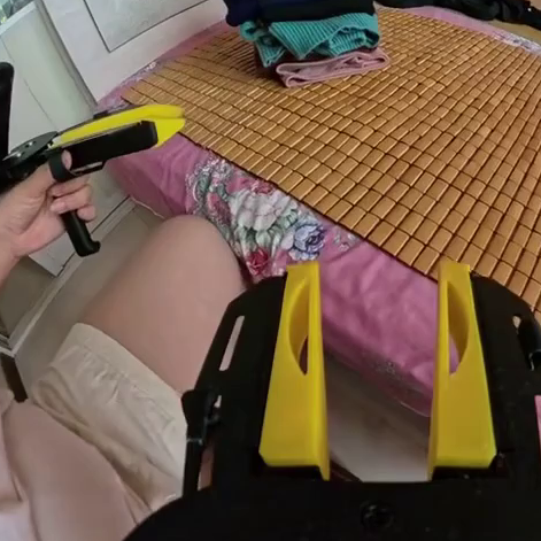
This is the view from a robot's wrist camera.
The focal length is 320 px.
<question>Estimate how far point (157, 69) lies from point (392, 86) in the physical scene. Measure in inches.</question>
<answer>29.4 in.</answer>
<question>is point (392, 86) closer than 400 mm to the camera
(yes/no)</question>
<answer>No.</answer>
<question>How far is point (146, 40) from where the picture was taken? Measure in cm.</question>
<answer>90.1 cm.</answer>
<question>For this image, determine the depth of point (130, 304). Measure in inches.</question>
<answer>14.6 in.</answer>
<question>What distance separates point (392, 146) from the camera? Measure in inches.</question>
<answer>19.4 in.</answer>
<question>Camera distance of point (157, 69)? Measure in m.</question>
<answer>0.911 m.</answer>
